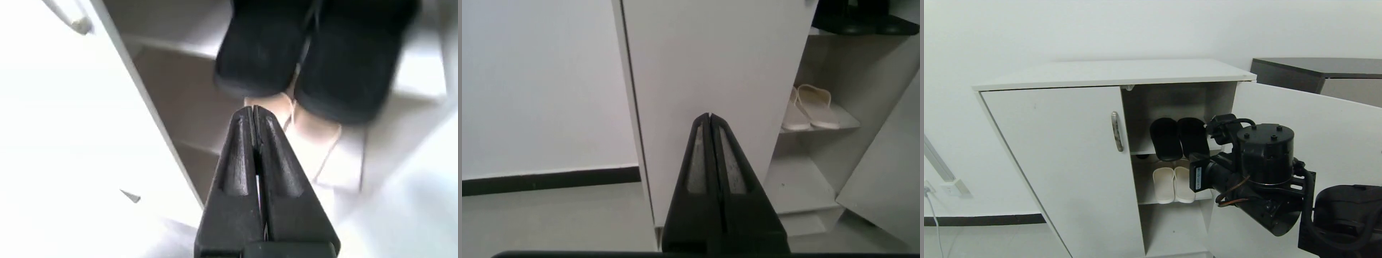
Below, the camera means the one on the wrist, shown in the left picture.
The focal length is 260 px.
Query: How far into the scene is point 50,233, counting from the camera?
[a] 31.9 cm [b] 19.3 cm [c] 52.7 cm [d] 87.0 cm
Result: d
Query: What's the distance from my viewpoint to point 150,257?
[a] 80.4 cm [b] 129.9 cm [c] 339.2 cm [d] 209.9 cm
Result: a
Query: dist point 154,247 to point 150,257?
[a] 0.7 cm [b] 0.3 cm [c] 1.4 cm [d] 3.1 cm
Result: d
